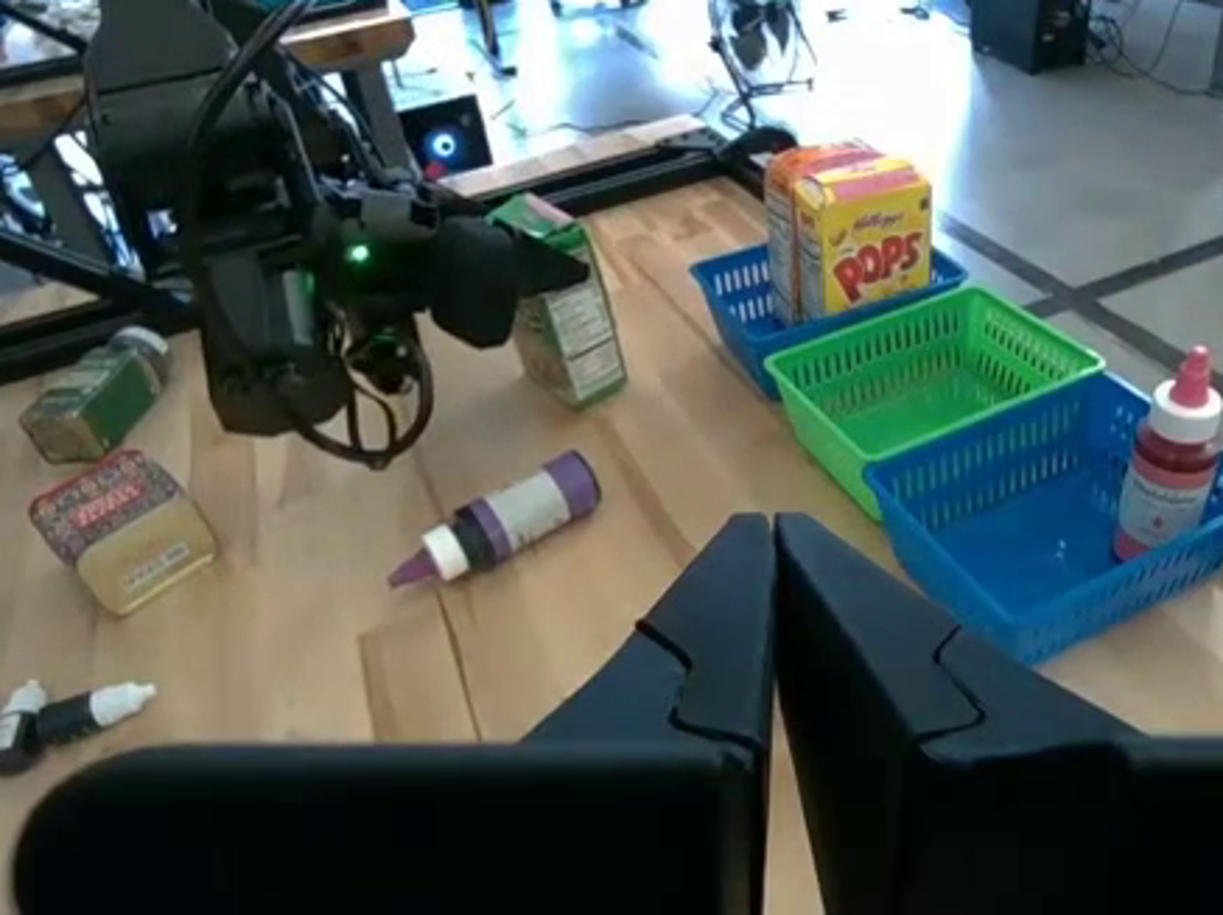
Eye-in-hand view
Moving sideways at a steady speed, the box at <857, 202> would exit the picture slowest by heading which way, right or left? -> Left.
Which side of the bottle at <1174, 463> do I nudge, left or right, so it ends up farther from the middle of the image? -> Left.
Sliding the box at <857, 202> straight sideways out of the frame, which way is the longer trip, right or left? -> Left.
